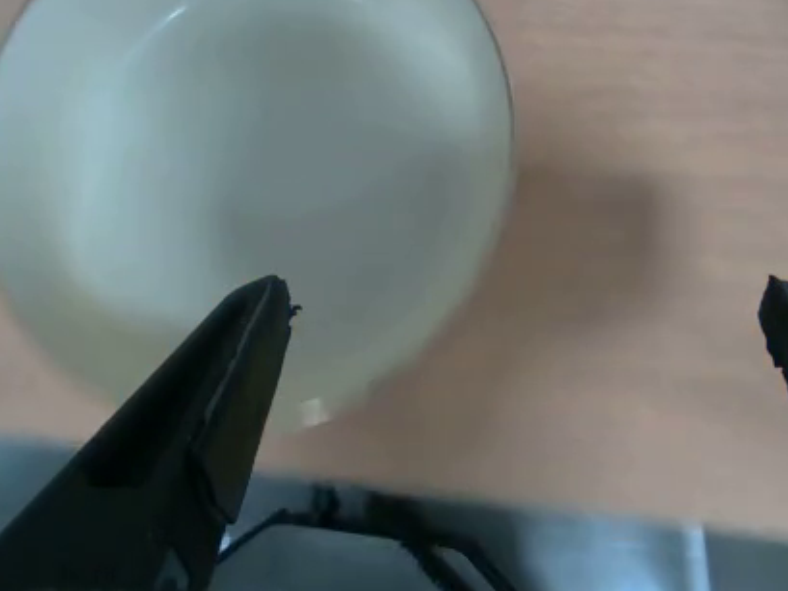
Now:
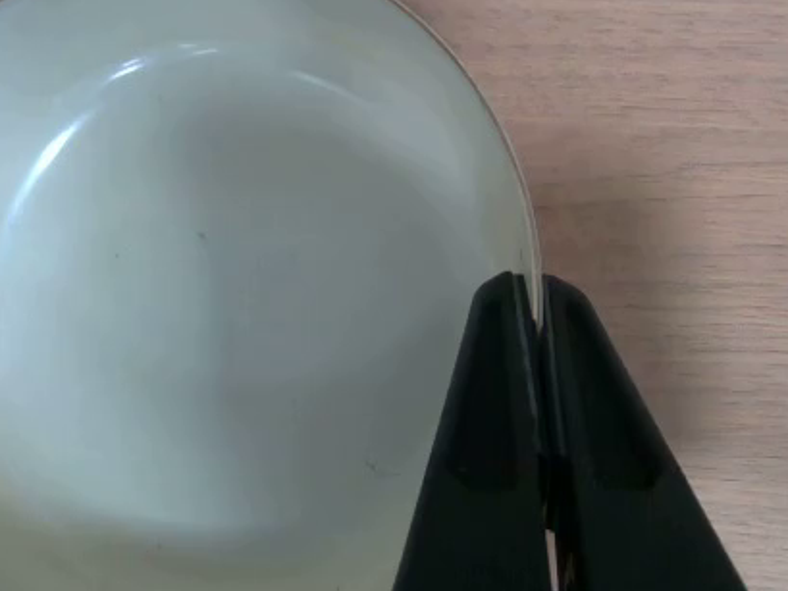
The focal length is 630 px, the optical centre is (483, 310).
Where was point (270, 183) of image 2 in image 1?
[296, 116]
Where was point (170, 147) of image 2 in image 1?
[219, 84]
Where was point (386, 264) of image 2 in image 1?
[382, 180]
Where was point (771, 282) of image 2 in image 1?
[671, 201]
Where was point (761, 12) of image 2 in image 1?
[674, 4]
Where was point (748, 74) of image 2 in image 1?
[661, 49]
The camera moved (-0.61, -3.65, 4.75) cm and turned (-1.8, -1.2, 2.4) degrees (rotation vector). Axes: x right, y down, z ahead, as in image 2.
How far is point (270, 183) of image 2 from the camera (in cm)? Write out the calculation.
Same point in image 1: (296, 116)
Lens distortion: small
With the camera's turn undone = (296, 116) rotated by (1.8, 1.2, -2.4) degrees = (300, 103)
Disparity in y = 103 − 183 = -80 px
Pixels from centre = 103 − 310 = -207 px
Depth = (focal length × move down − pixels from centre × move ahead) ÷ disparity = (630 × (-3.65) − (-207) × 4.75) ÷ (-80) = (-2299.5 − (-983.25)) ÷ (-80) = -1316.25 ÷ (-80) = 16.5 cm
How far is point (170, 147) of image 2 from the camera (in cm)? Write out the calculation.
Same point in image 1: (219, 84)
Lens distortion: small
With the camera's turn undone = (219, 84) rotated by (1.8, 1.2, -2.4) degrees = (222, 75)
Disparity in y = 75 − 147 = -72 px
Pixels from centre = 75 − 310 = -235 px
Depth = (focal length × move down − pixels from centre × move ahead) ÷ disparity = (630 × (-3.65) − (-235) × 4.75) ÷ (-72) = (-2299.5 − (-1116.25)) ÷ (-72) = -1183.25 ÷ (-72) = 16.4 cm
